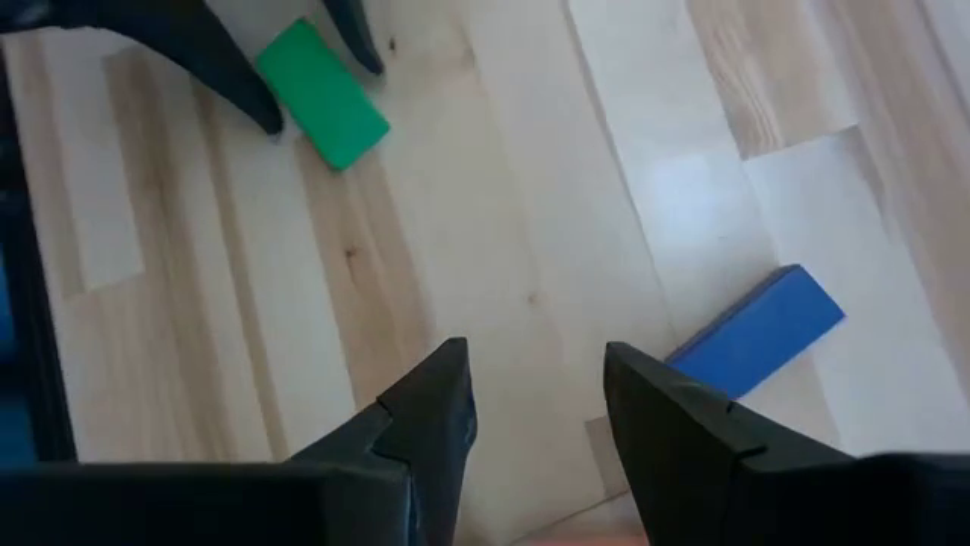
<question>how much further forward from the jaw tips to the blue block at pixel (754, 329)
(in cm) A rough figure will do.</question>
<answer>6</answer>
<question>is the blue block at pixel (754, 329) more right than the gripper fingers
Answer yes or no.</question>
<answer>Yes</answer>
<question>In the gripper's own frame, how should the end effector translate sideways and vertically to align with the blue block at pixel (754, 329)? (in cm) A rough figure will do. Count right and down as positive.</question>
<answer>[8, 2]</answer>
